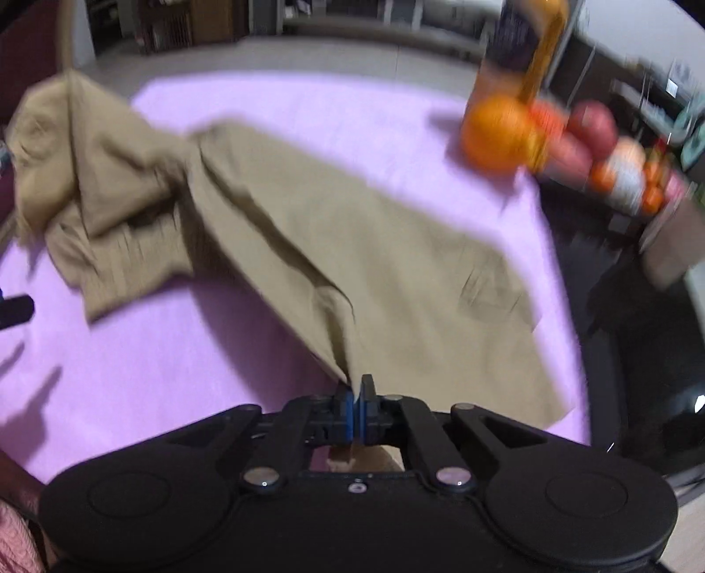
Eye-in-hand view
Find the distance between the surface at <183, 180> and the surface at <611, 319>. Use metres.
0.429
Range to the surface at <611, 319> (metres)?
0.291
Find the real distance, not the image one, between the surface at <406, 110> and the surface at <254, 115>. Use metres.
0.229
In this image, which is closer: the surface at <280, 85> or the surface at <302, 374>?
surface at <302, 374>
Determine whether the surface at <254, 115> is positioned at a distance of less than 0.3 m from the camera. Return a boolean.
false
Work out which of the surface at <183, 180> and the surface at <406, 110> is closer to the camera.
surface at <183, 180>
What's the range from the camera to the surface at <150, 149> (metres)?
0.179
